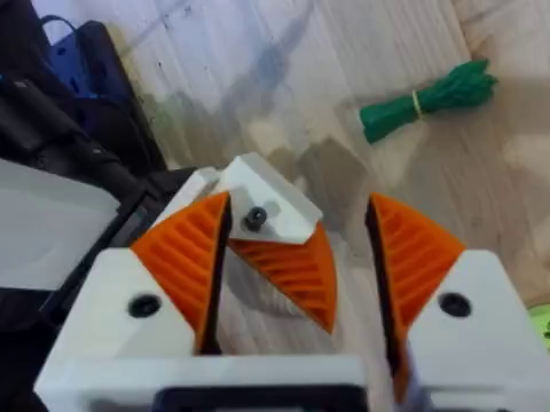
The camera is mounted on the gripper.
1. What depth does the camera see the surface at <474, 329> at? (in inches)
4.1
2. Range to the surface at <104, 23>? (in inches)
16.2
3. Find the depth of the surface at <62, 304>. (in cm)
22.4
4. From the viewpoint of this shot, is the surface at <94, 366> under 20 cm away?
yes
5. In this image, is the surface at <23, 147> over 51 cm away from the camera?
no
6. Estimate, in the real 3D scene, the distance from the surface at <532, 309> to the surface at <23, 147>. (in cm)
37.2
